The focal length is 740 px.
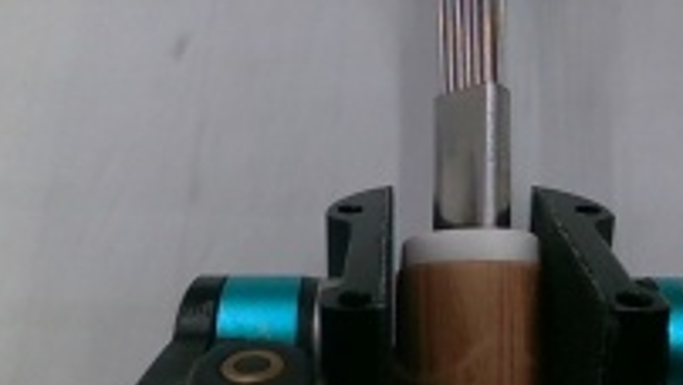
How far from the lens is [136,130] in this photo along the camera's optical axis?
13.0 centimetres

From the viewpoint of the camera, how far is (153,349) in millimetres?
117

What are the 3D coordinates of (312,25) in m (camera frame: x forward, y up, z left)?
(0.133, 0.030, 0.005)

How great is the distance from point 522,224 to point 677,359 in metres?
0.03

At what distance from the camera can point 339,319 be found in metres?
0.07

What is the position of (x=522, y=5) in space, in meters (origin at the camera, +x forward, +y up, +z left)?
(0.130, 0.034, -0.033)

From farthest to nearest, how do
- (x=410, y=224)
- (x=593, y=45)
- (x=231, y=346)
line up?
(x=593, y=45)
(x=410, y=224)
(x=231, y=346)

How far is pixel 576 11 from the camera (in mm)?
129

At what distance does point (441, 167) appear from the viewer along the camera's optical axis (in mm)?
100

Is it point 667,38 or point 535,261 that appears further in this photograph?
point 667,38

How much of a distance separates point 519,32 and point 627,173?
31 mm

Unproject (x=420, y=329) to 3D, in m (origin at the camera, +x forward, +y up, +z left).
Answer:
(0.085, -0.016, -0.009)

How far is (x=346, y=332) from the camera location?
0.244 feet

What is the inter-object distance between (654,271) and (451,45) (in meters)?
0.05

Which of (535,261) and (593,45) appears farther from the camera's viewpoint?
(593,45)

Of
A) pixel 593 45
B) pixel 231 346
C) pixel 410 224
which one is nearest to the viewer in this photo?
pixel 231 346

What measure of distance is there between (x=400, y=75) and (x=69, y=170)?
5.9 centimetres

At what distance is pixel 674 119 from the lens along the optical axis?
0.12 metres

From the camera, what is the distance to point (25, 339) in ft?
0.39

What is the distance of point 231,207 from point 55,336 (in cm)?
3.4

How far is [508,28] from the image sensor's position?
0.421ft

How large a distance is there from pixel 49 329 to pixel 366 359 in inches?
2.65

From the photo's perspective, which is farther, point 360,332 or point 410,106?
point 410,106
